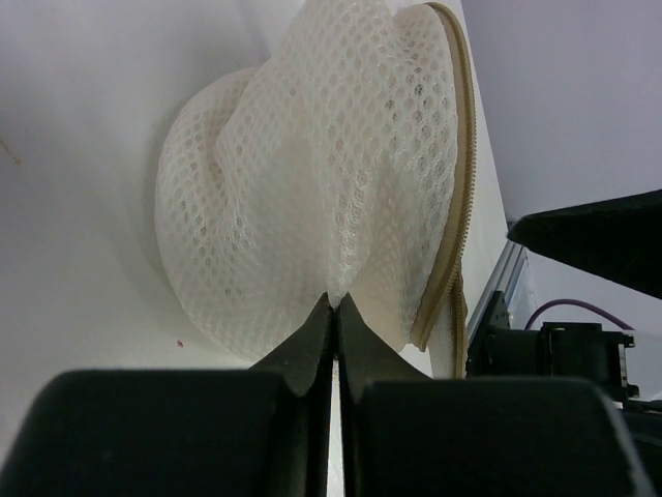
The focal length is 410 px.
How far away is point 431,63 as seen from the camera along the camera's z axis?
0.112 m

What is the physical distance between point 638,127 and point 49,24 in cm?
67.6

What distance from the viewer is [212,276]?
0.508 ft

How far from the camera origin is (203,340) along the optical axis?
188 mm

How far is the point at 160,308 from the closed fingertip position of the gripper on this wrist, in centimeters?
7.7

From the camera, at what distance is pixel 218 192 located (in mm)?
150

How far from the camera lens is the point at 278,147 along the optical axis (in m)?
0.128

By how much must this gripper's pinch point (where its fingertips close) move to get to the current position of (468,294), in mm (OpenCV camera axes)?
(158, 34, 335)

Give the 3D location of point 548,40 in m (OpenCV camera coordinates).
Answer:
(0.298, -0.295, 0.565)

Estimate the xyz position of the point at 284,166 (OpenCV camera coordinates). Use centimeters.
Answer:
(-1.6, -2.7, 12.8)

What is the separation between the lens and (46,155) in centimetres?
14.2

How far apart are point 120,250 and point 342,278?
96 mm

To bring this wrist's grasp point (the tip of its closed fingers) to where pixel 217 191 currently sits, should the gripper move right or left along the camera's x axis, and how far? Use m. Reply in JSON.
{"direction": "left", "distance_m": 0.043}

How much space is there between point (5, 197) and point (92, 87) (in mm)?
54

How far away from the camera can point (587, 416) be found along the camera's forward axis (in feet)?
0.106

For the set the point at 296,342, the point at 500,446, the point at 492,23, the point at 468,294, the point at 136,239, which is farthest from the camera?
the point at 492,23

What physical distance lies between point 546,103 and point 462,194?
601 millimetres

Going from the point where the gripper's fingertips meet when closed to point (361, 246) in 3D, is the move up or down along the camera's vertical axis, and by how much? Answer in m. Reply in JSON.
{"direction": "up", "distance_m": 0.020}

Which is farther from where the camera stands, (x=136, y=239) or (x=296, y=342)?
(x=136, y=239)

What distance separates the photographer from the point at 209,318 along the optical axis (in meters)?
0.163

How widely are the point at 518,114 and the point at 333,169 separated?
2.011 ft

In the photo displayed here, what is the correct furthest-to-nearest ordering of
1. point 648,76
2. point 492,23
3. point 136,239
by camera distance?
point 492,23 > point 648,76 > point 136,239

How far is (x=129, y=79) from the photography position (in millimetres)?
168

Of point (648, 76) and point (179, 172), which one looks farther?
point (648, 76)

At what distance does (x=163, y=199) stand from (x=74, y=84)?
0.053 m

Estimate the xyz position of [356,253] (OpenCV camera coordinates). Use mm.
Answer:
(6, 1, 121)

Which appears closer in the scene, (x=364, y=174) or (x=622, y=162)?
(x=364, y=174)
